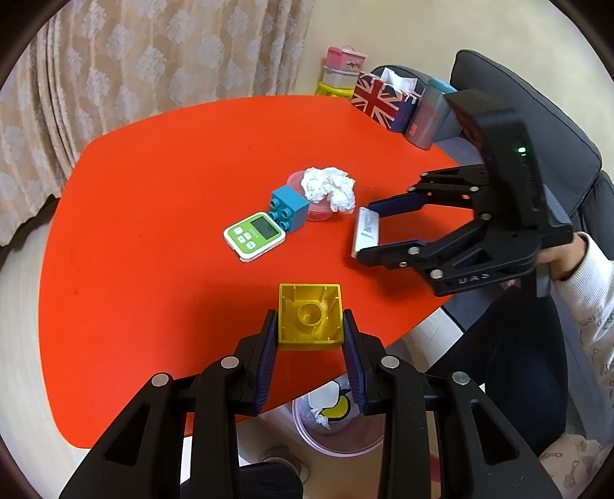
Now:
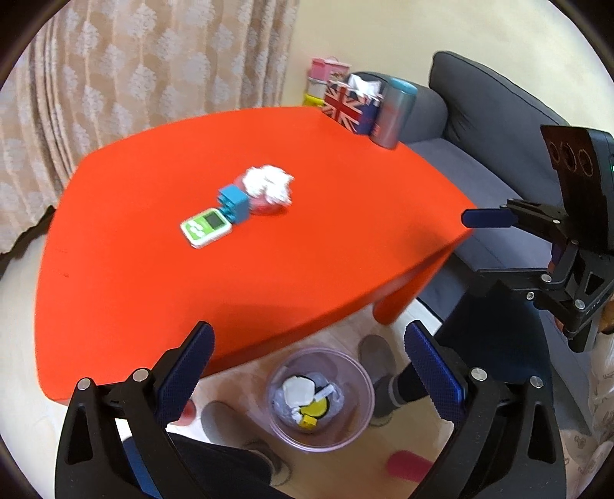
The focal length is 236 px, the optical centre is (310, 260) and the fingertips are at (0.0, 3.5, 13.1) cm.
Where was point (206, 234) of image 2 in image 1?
[257, 245]
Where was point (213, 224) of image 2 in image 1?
[264, 232]
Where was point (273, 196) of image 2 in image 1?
[338, 203]
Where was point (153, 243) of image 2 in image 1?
[187, 253]
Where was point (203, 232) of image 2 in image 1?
[254, 243]
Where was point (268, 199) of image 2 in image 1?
[332, 206]
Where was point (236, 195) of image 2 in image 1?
[293, 199]
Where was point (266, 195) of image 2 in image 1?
[330, 202]
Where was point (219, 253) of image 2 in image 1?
[274, 268]
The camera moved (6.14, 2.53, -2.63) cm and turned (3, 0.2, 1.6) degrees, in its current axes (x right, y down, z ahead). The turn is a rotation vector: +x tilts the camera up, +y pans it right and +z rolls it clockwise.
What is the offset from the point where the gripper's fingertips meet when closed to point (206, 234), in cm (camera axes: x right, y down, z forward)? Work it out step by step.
Same point in image 1: (257, 245)
Lens distortion: too large to triangulate
Depth ~ 22.6 cm
Right of the camera ~ -10.7 cm
Down from the camera ~ -2.6 cm
Offset = (right, down, depth) - fingertips = (-10.7, -2.6, 22.6) - (0.0, 3.5, 13.1) = (-10.7, -6.1, 9.5) cm
Between the fingers? no
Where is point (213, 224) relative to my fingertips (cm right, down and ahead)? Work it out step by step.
Same point in image 1: (264, 232)
Lens distortion: too large to triangulate
Depth ~ 23.7 cm
Right of the camera ~ -10.4 cm
Down from the camera ~ -3.9 cm
Offset = (right, down, depth) - fingertips = (-10.4, -3.9, 23.7) - (0.0, 3.5, 13.1) = (-10.4, -7.4, 10.6) cm
Between the fingers? no
